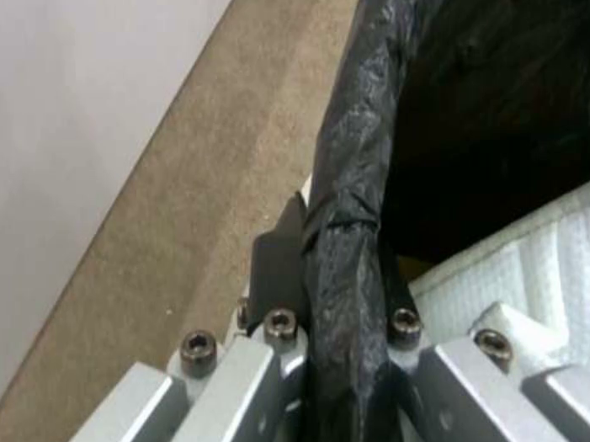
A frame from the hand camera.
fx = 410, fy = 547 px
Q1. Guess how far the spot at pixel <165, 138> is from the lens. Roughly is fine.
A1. approximately 0.61m

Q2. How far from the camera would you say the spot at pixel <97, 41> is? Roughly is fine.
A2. approximately 0.42m

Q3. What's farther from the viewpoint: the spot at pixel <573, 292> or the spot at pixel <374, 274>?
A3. the spot at pixel <573, 292>

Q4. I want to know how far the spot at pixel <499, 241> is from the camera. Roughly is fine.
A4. approximately 0.19m

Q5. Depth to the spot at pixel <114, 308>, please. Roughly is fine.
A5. approximately 0.49m

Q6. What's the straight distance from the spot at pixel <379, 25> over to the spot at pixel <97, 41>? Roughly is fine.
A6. approximately 0.39m

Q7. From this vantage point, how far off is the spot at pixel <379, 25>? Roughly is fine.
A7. approximately 0.12m

